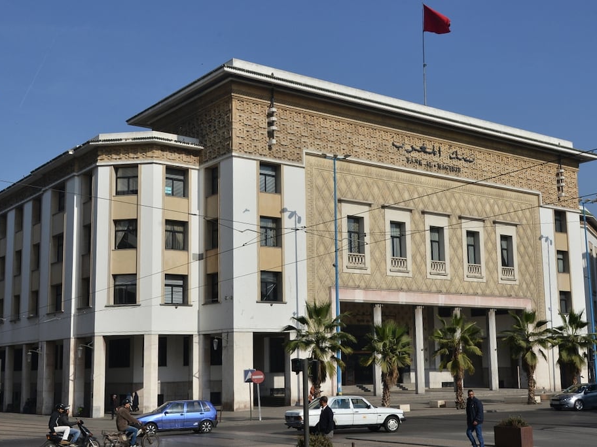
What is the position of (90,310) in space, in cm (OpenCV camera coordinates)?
(-1193, 498, 4561)

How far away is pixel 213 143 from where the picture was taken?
46811 mm

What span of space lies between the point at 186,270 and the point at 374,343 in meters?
12.3

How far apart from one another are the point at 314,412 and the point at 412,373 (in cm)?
2966

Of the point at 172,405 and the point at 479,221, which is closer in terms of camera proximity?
the point at 172,405

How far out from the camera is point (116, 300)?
4537 centimetres

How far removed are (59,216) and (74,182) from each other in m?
3.10

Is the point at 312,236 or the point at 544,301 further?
the point at 544,301

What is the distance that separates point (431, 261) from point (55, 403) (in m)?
26.0

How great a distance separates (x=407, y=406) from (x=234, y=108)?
1925 cm

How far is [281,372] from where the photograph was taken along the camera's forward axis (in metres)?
49.5

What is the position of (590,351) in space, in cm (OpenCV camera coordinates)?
(2250, 990, 6068)

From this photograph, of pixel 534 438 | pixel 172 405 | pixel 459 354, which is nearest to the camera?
pixel 534 438

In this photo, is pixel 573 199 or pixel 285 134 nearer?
pixel 285 134

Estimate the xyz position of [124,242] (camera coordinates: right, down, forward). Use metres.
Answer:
(-10.09, 1.12, 46.09)

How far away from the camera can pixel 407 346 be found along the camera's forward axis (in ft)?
139

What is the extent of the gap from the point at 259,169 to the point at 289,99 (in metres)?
4.81

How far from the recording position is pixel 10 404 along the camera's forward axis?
184 ft

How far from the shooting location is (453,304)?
54286mm

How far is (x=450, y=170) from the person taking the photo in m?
55.6

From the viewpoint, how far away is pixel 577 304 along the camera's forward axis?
62156 mm

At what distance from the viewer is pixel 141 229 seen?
45.6 m

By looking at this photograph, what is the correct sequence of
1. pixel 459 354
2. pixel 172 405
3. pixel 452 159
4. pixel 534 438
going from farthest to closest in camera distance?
pixel 452 159
pixel 459 354
pixel 172 405
pixel 534 438
